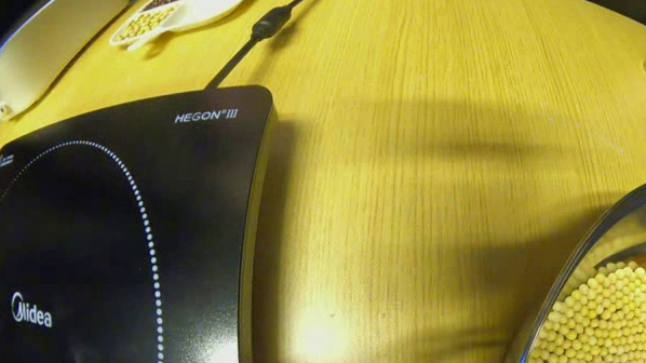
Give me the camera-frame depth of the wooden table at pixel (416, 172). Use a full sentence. The wooden table at pixel (416, 172) is at a depth of 19.1cm.
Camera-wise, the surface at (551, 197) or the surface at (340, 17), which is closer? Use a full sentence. Of the surface at (551, 197) and the surface at (340, 17), the lower depth value goes to the surface at (551, 197).
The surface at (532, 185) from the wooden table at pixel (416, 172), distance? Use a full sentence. As the crow flies, the surface at (532, 185) to the wooden table at pixel (416, 172) is 7.2cm.
